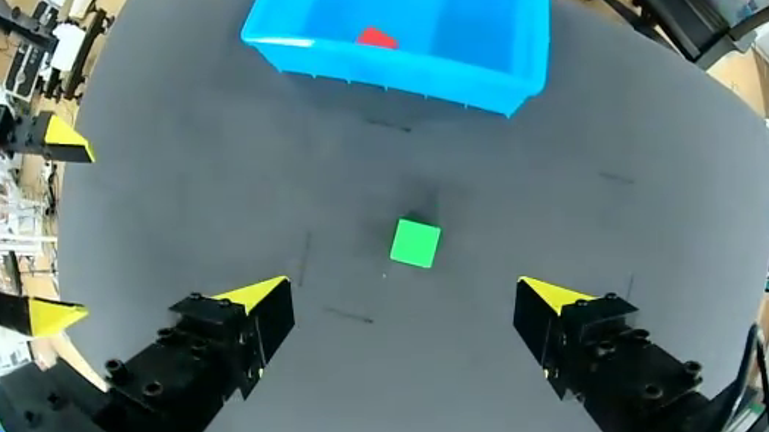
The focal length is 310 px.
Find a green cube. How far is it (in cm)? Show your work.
Pixel: (416, 238)
Edges: (393, 238), (436, 249)
Span in pixels = √((436 - 393)² + (249 - 238)²) = 44 px
Actual span ≈ 3.0 cm
Distance = focal length × actual span / span in pixels = 310 × 3.0 / 44 = 21.1 cm
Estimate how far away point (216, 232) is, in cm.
24.0
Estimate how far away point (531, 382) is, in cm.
21.8
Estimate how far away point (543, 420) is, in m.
0.210
